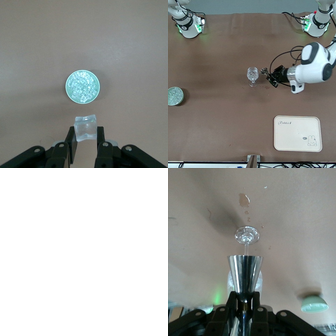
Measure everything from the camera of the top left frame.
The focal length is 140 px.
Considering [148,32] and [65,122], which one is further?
[65,122]

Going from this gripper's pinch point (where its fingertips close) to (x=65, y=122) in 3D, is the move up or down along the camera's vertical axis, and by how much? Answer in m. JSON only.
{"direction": "down", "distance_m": 0.112}

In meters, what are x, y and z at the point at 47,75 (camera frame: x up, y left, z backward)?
(0.038, 0.153, -0.592)

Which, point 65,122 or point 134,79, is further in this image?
point 65,122

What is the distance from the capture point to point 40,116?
616 mm

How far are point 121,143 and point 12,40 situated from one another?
0.656 m

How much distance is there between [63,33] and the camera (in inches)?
22.29

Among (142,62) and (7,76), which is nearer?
(142,62)

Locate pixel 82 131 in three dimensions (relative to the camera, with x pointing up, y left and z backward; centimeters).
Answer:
(-5.3, 0.2, -15.2)

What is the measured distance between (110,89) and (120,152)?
0.480m

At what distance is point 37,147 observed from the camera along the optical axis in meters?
0.113

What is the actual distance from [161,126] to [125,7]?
1.772 ft

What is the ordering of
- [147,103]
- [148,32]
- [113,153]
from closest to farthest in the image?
[113,153] < [148,32] < [147,103]

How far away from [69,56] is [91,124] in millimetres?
457

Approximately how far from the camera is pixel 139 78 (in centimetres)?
56.6

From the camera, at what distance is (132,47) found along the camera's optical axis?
1.813 ft

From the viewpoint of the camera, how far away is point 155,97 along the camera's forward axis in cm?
57.1

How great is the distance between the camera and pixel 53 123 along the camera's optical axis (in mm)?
616

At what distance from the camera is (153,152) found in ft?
1.976

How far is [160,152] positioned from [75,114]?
0.437 m

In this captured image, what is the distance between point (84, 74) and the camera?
54.4cm

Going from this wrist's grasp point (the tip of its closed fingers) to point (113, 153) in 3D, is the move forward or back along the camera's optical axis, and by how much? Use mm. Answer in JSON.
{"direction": "back", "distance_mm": 56}

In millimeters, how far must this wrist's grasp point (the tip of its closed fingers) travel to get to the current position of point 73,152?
35

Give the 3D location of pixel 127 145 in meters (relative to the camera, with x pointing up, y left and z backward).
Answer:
(-0.051, -0.036, -0.108)

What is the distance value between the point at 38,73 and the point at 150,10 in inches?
21.04

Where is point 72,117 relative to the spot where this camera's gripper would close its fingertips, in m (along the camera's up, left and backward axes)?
(-0.088, 0.055, -0.443)

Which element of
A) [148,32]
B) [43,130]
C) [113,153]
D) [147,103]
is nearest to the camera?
[113,153]
